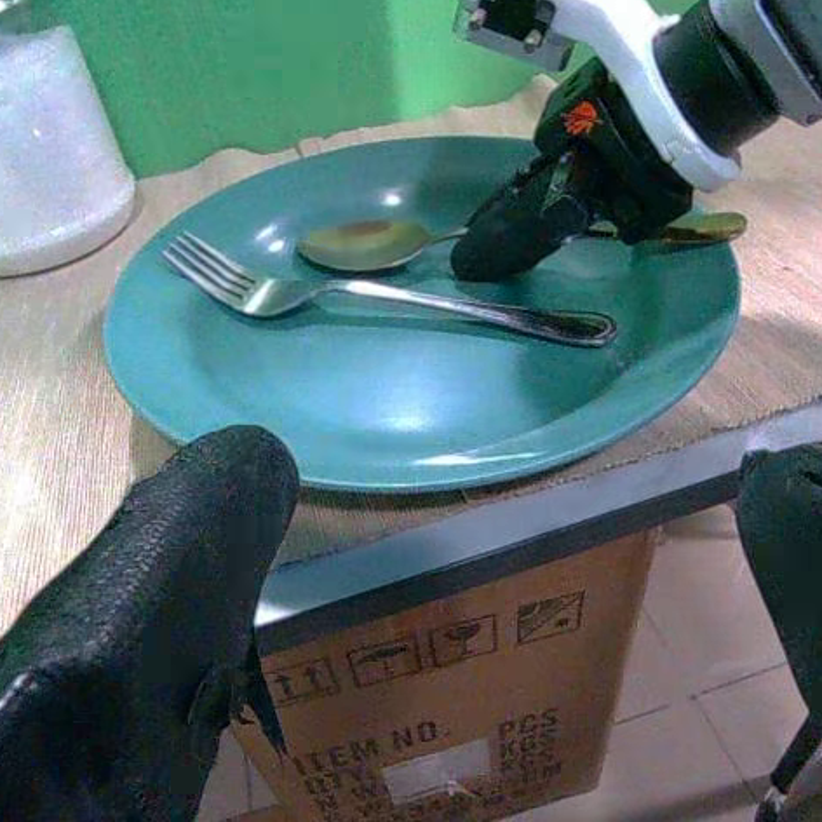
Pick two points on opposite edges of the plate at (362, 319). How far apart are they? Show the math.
Physical span ~ 21.7 cm
Endpoints: (104, 341), (740, 288)
Span in pixels = sqrt((740 - 104)**2 + (341 - 288)**2) = 638 px
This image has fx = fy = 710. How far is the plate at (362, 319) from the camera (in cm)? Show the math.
Depth = focal length * physical span / span in pixels = 710 * 21.7 / 638 = 24.1 cm
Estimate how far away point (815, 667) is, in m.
0.082
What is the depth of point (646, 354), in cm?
25.4
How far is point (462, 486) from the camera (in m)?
0.192
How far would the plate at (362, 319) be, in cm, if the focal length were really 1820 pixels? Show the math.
Depth = focal length * physical span / span in pixels = 1820 * 21.7 / 638 = 61.9 cm
